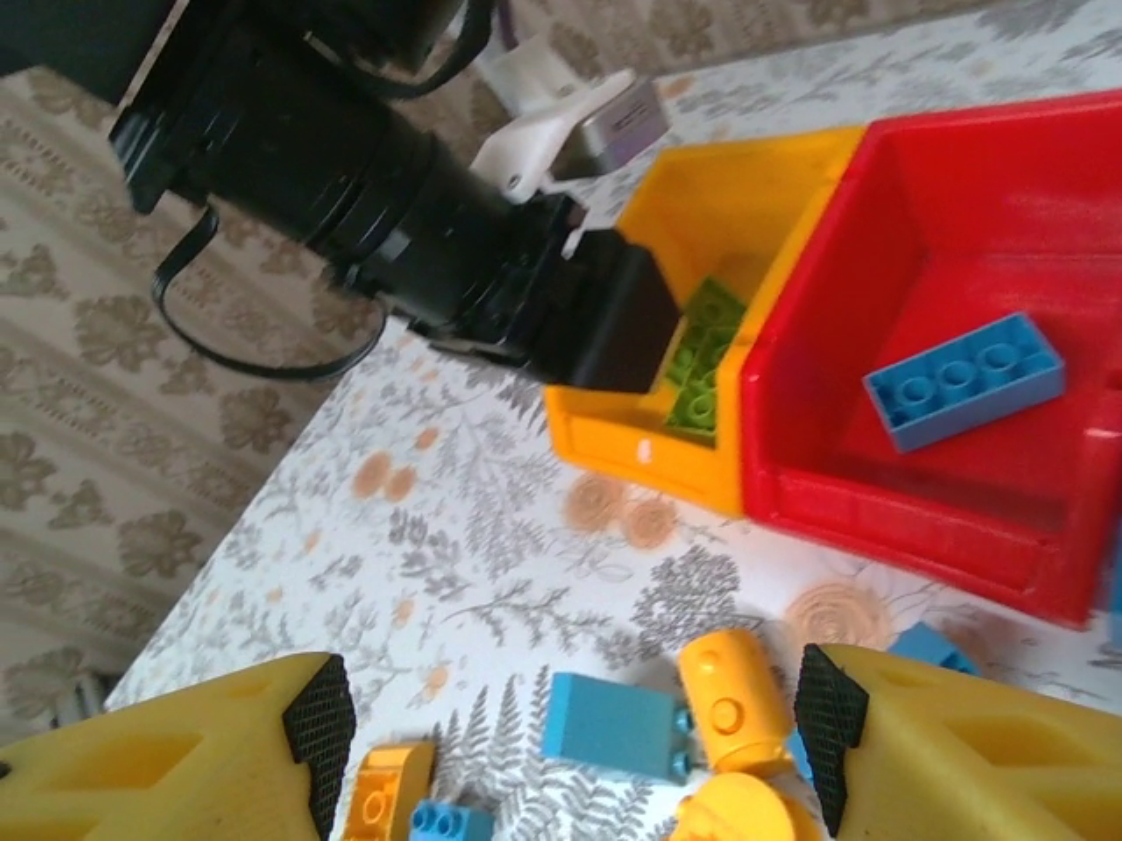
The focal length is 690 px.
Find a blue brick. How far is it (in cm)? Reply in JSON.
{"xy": [1000, 368], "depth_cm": 27.5}
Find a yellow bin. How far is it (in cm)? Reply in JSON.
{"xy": [726, 211], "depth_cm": 38.9}
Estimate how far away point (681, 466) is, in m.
0.308
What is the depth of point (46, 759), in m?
0.064
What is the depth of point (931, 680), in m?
0.077
